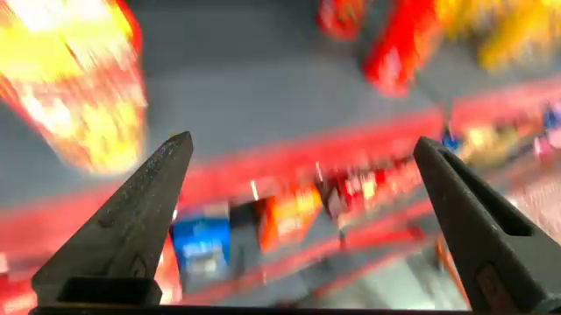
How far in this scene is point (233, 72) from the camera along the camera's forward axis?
352mm

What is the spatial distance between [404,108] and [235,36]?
0.252 m

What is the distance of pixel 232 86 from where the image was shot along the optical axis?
1.107 ft

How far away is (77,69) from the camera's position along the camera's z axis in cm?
17.9

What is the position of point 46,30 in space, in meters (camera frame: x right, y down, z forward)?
(-0.151, -0.084, 0.181)

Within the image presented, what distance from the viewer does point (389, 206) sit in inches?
32.10

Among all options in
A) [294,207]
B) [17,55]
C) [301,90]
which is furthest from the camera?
[294,207]

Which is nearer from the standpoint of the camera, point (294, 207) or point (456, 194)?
point (456, 194)

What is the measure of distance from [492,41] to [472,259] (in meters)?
0.572

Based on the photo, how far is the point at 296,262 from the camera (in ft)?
2.243

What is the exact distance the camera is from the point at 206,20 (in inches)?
15.96

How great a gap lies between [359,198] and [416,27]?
47.2 cm

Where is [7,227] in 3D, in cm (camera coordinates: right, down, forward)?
(-21.9, 5.3, 22.6)

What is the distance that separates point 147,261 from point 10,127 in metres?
0.285

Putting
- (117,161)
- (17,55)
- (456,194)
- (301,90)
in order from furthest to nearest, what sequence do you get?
(301,90) → (117,161) → (17,55) → (456,194)

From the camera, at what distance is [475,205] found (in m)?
0.086

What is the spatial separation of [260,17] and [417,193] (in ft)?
2.245

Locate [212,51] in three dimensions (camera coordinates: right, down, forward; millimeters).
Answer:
(-89, -141, 367)

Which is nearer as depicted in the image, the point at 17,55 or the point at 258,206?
the point at 17,55

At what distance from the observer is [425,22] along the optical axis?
1.062 feet

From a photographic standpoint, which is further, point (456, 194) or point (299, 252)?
point (299, 252)

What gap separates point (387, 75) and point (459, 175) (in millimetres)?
322

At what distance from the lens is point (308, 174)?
352mm
